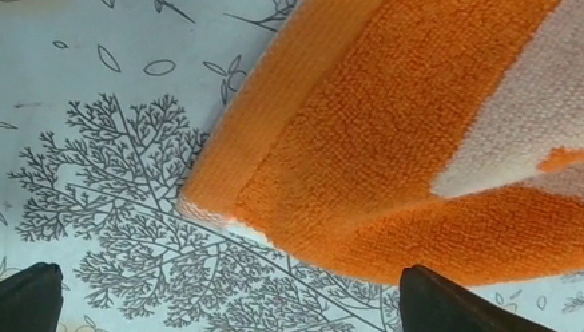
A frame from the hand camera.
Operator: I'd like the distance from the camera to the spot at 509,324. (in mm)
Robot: 104 millimetres
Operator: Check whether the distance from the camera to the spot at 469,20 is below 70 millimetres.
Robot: No
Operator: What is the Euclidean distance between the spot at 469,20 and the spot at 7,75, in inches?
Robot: 4.4 inches
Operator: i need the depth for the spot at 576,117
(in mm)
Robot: 145 millimetres
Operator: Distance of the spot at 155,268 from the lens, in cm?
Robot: 17.1 centimetres
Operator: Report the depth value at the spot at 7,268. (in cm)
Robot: 15.7 centimetres
